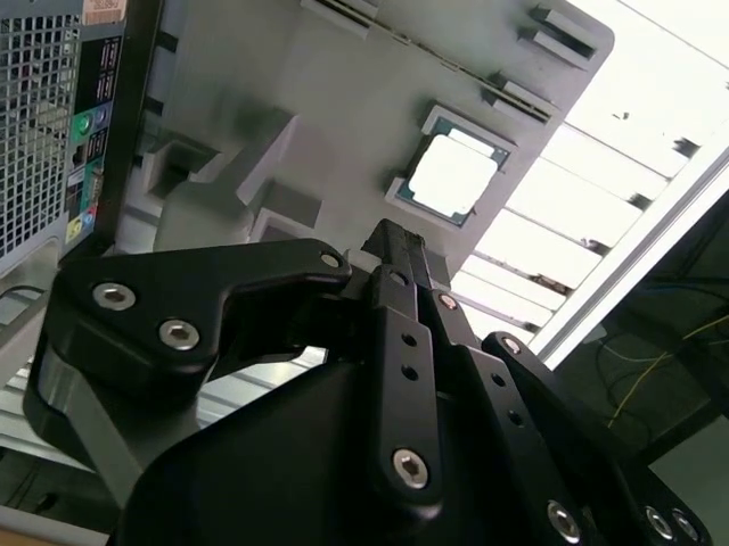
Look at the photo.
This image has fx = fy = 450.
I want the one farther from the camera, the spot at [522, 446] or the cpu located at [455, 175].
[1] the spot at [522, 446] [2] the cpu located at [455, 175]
2
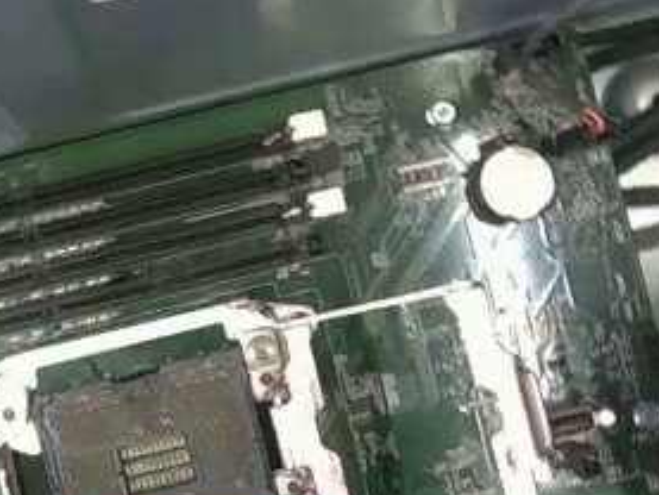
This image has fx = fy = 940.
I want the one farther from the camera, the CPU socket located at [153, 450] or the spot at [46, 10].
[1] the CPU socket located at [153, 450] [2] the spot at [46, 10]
1
